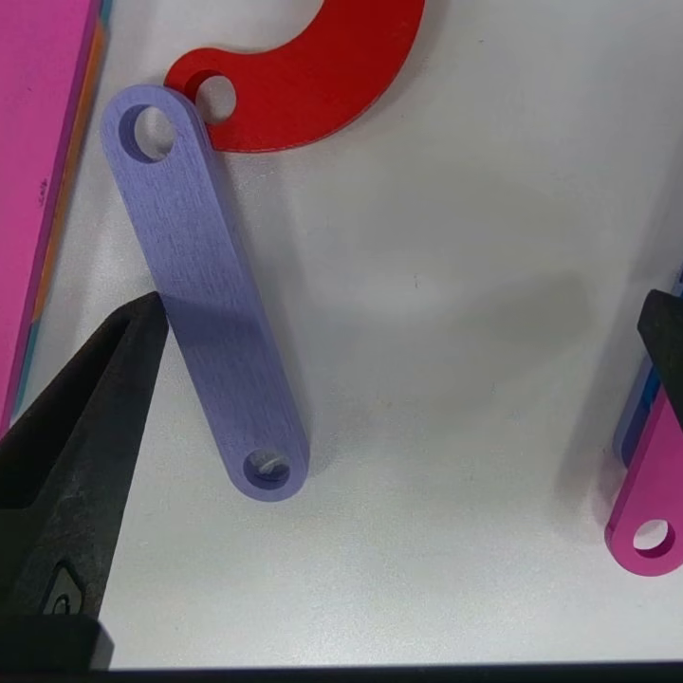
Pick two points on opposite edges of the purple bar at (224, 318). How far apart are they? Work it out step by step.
Actual span ≈ 8.8 cm
Edge pixels: (136, 86), (291, 495)
Span in pixels = sqrt((291 - 136)^2 + (495 - 86)^2) = 437 px
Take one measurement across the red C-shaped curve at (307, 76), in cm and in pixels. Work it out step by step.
Actual span ≈ 1.9 cm
Edge pixels: (293, 38), (330, 134)
Span in pixels = sqrt((330 - 293)^2 + (134 - 38)^2) = 103 px
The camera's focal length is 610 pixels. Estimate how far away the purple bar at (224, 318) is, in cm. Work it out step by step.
Distance from the camera = focal length * actual span / span in pixels = 610 * 8.8 / 437 = 12.3 cm
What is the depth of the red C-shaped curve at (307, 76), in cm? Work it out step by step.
Distance from the camera = focal length * actual span / span in pixels = 610 * 1.9 / 103 = 11.3 cm
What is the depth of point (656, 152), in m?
0.127
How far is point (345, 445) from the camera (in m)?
0.139
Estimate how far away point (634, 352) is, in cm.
13.6
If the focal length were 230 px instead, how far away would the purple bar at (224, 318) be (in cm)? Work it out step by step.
Distance from the camera = focal length * actual span / span in pixels = 230 * 8.8 / 437 = 4.6 cm
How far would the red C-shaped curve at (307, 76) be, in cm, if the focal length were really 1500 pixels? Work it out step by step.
Distance from the camera = focal length * actual span / span in pixels = 1500 * 1.9 / 103 = 27.7 cm
